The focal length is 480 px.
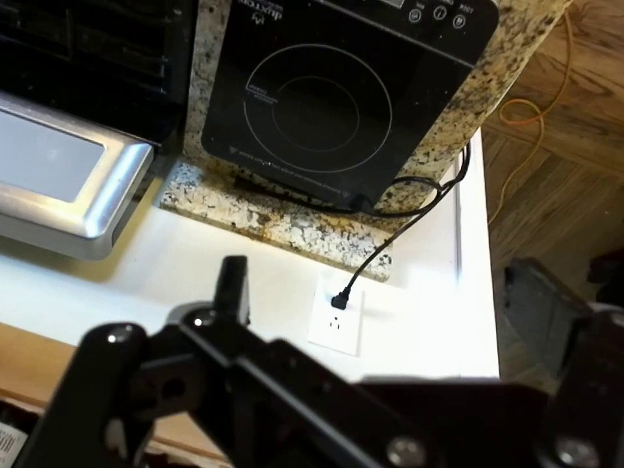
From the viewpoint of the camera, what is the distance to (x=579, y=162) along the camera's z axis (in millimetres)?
1834

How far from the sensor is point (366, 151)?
2.257ft

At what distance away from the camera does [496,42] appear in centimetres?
60.9

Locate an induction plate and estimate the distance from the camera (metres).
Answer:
(318, 103), 0.641 metres

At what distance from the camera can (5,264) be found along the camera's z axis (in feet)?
2.159

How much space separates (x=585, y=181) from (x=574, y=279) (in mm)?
590

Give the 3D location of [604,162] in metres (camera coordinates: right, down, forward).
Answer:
(1.076, -0.263, 1.817)

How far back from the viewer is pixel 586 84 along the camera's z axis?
5.248ft

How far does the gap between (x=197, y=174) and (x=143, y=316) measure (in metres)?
0.284

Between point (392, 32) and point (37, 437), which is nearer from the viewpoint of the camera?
point (37, 437)

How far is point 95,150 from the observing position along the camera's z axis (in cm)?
64.1

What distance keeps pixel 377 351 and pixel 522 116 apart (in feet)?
4.258

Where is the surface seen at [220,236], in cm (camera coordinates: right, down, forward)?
(-15.6, 0.4, 79.9)

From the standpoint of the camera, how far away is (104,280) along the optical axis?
0.692 meters

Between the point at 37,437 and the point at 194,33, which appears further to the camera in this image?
the point at 194,33

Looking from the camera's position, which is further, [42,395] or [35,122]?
[35,122]

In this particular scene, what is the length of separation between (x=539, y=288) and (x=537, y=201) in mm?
2049

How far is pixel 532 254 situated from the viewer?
7.274ft
